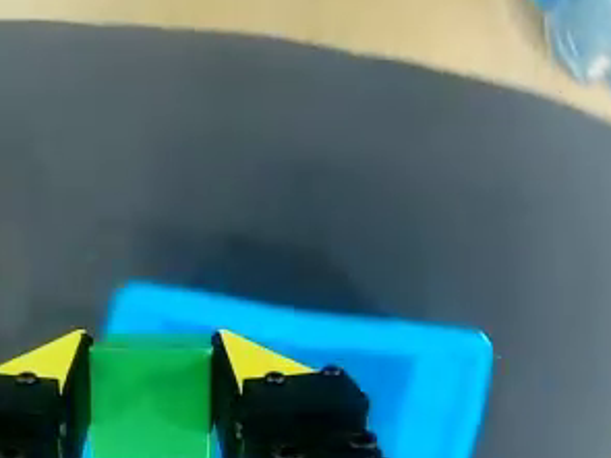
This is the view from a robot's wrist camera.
**Question:** Could you work out the distance between the surface at (44, 365) and the surface at (444, 7)?
**Answer:** 139.8 cm.

**Question:** depth from camera for the surface at (444, 7)
**Answer:** 119.0 cm.

**Question:** How much distance lies between the surface at (19, 456) and the surface at (319, 214), point to point?
**Answer:** 21.2 cm.

**Question:** Please estimate how far the surface at (3, 166) lies from the surface at (297, 417).
**Answer:** 26.1 cm.

**Question:** Which is the more faraway one, the surface at (19, 456) or the surface at (100, 247)?
**Answer:** The surface at (100, 247).

**Question:** How far into the scene is the surface at (297, 417), counting from the camera?
**Answer:** 9.4 cm.

**Question:** Let me know the depth of the surface at (319, 214).
**Answer:** 26.0 cm.

**Question:** Need depth of the surface at (44, 365) from the camera.
**Answer:** 9.5 cm.

